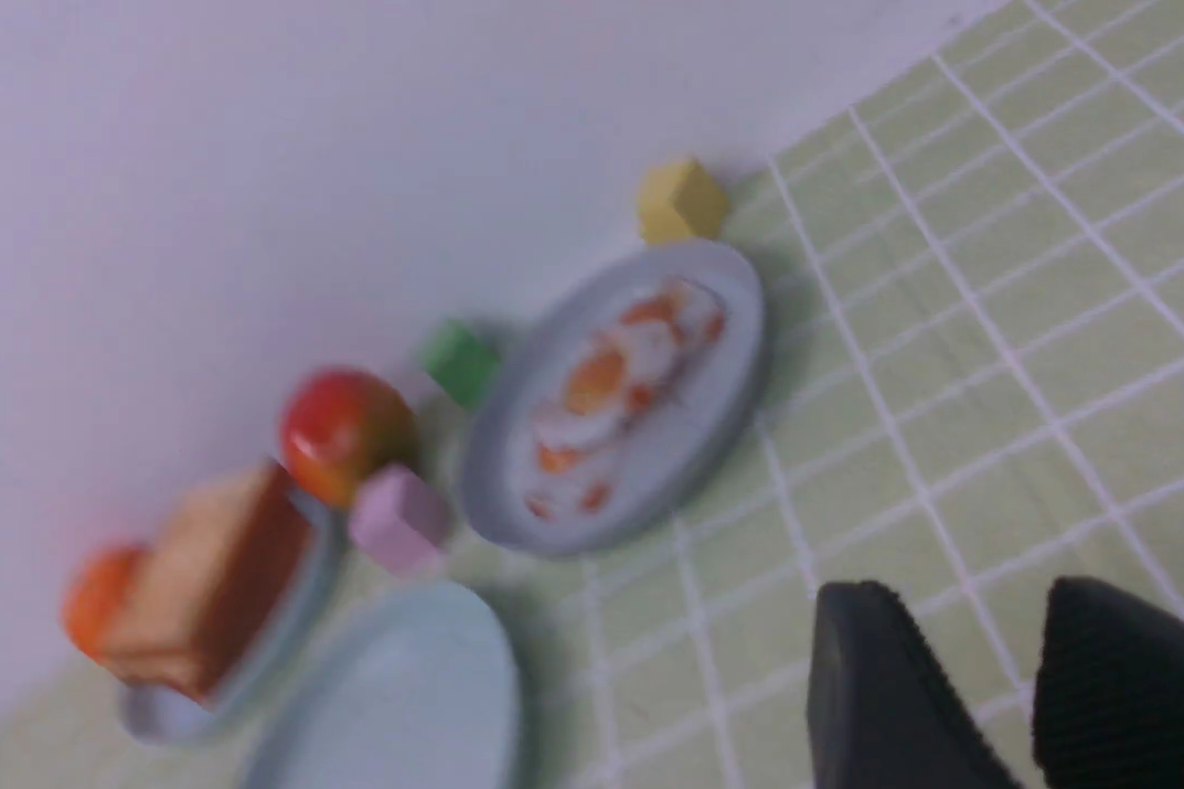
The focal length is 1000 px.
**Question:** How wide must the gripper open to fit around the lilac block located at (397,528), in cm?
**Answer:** 5.8 cm

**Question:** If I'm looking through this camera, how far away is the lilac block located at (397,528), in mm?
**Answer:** 516 mm

